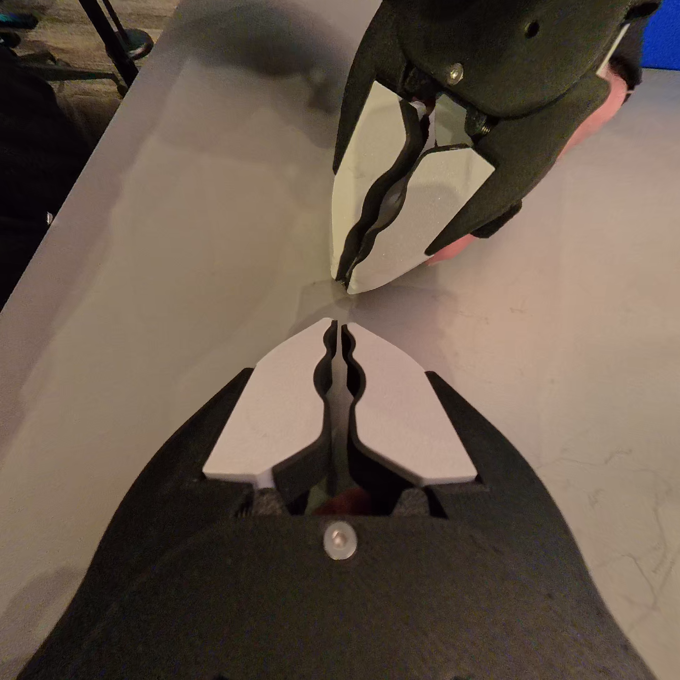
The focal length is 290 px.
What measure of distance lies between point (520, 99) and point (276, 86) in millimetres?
237

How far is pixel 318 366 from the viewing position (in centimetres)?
9.7

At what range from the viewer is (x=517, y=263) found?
0.608ft

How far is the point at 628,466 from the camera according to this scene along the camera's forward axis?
0.14 m

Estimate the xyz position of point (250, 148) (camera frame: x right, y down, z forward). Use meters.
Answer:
(-0.070, -0.149, 0.222)

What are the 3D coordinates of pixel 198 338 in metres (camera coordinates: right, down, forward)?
(-0.084, -0.001, 0.170)

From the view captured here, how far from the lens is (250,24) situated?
27.8 cm

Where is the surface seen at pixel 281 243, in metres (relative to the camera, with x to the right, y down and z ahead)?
(-0.040, -0.065, 0.193)

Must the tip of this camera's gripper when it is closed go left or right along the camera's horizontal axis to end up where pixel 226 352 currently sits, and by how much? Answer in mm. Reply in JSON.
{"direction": "left", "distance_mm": 67}

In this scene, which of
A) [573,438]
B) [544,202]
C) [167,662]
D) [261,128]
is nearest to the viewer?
[167,662]

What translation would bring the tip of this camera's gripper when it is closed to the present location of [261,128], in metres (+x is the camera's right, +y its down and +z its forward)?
(-0.063, -0.162, 0.085)

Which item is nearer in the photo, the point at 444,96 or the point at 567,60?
the point at 567,60

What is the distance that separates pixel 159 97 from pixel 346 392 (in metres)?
0.30

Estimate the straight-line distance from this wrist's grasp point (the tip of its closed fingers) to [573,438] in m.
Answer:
0.14

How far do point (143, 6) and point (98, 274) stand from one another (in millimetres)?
2567

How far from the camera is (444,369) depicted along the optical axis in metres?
0.16

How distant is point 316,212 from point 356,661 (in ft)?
0.69

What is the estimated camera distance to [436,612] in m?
0.04

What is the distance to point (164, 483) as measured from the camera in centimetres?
6.2

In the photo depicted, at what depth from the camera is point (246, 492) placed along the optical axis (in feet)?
0.20

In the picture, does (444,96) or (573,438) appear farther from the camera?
(573,438)

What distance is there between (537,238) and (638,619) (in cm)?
20.1

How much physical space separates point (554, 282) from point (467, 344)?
7.3cm

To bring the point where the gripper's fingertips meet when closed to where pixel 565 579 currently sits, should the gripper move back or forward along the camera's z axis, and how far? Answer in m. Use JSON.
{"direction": "back", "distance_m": 0.096}

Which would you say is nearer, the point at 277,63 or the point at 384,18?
the point at 384,18

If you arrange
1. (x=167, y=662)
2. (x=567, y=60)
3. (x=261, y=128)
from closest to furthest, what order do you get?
(x=167, y=662) < (x=567, y=60) < (x=261, y=128)

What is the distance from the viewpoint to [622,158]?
21.5 centimetres
